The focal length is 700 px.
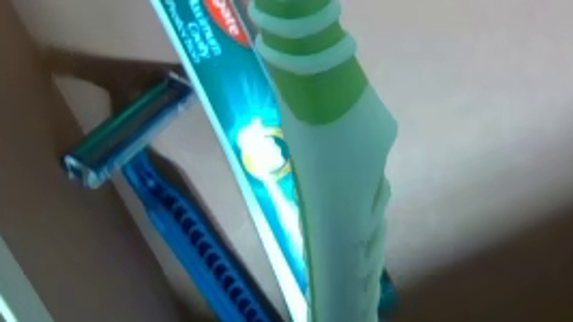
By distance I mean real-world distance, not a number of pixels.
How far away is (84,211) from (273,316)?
0.073 metres

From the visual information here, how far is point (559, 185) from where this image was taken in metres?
0.227

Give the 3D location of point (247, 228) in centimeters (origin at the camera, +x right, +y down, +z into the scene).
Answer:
(-1.2, 2.1, 22.1)

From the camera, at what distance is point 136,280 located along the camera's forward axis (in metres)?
0.191

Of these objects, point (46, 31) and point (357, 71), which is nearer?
point (357, 71)

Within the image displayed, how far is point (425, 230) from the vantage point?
0.742 ft

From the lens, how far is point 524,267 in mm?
233

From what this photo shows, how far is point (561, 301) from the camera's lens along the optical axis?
9.35 inches

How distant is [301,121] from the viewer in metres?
0.075

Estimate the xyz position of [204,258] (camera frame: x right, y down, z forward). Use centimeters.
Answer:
(-2.4, 2.8, 20.9)

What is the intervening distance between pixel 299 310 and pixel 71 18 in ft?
0.358

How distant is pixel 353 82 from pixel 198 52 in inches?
4.67

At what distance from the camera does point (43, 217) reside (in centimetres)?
15.1

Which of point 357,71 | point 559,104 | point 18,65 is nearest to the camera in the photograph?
point 357,71

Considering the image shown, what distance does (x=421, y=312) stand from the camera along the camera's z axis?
233 millimetres

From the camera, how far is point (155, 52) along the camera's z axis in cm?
20.4

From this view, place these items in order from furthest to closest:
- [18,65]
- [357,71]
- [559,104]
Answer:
[559,104] > [18,65] > [357,71]

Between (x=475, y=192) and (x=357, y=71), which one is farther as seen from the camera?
(x=475, y=192)

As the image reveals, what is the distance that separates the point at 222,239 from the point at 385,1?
8.8 cm

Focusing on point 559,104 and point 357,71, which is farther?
point 559,104

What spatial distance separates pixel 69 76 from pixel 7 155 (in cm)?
6.2

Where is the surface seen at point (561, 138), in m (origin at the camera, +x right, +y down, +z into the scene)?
(0.089, -0.007, 0.222)

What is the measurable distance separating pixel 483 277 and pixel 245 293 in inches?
3.16
